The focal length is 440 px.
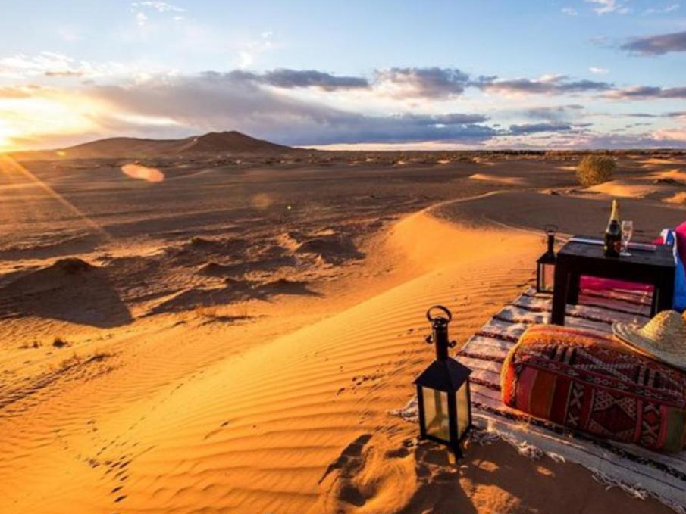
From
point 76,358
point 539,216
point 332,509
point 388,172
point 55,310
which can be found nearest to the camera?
point 332,509

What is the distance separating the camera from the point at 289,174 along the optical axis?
131 feet

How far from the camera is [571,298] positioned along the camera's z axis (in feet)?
15.8

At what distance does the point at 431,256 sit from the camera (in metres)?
12.0

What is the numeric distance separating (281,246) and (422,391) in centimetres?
1198

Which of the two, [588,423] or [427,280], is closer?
[588,423]

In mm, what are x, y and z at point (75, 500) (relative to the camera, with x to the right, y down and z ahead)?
(-2049, 1877, 3766)

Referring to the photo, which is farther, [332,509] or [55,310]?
[55,310]

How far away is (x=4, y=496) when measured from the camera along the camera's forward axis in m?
4.50

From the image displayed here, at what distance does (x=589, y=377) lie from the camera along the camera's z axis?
289cm

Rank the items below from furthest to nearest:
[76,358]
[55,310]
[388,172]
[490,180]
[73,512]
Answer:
[388,172], [490,180], [55,310], [76,358], [73,512]

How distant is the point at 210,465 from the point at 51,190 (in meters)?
34.4

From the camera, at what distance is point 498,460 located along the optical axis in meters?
2.79

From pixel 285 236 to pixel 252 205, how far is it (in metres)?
8.38

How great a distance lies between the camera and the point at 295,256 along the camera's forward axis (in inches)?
526

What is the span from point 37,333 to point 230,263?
4680 mm

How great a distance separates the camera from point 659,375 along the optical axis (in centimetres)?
282

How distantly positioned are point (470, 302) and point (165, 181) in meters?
35.1

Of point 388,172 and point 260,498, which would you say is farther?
point 388,172

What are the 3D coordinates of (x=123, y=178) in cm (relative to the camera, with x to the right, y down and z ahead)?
(-1842, -681, 3925)

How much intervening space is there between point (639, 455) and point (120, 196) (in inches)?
1153

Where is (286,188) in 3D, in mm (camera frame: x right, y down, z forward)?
(-3700, -4694, 30408)

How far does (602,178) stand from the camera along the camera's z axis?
28.3 metres
